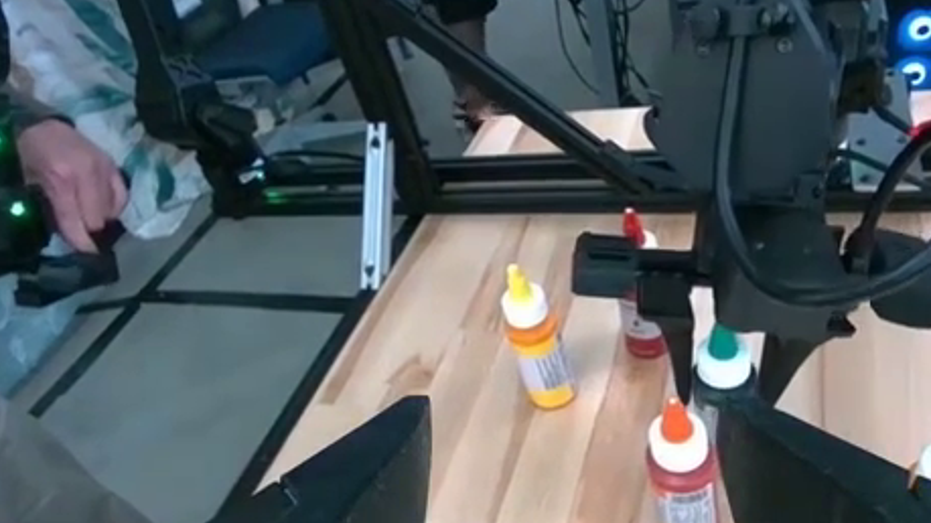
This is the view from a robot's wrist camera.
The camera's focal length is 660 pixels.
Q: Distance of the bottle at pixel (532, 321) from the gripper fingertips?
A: Close to 12 inches.
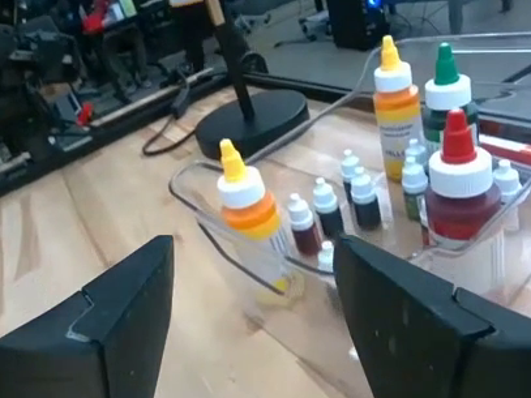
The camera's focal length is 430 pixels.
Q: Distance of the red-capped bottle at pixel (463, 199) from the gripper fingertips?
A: Close to 6 inches.
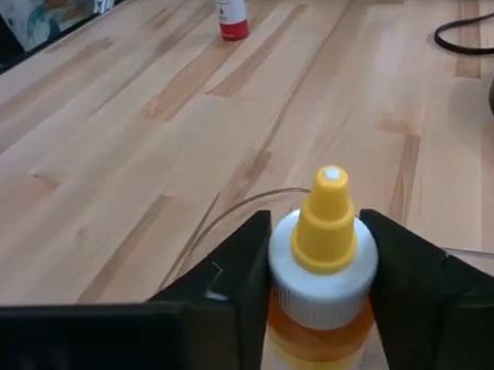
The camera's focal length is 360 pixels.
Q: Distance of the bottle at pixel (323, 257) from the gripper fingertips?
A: Close to 1 inch.
